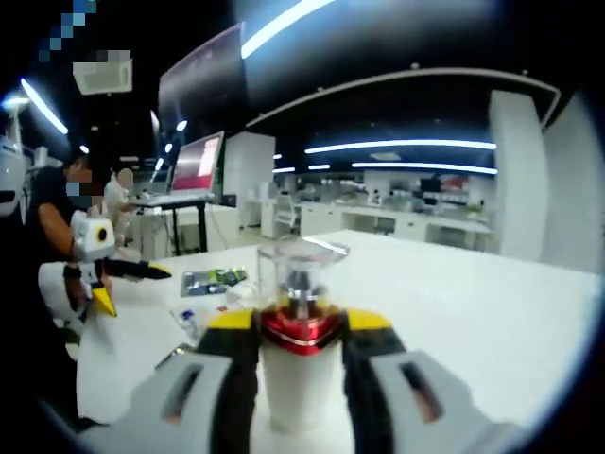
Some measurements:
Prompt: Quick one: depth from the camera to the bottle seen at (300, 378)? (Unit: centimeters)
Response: 8.1cm

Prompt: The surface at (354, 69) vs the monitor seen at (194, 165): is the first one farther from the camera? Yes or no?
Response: Yes

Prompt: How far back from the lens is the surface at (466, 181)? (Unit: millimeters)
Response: 3420mm

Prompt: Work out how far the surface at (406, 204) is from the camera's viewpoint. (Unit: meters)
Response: 4.335m

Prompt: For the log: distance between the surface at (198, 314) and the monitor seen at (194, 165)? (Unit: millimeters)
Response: 665mm

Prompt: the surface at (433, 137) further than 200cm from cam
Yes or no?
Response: Yes

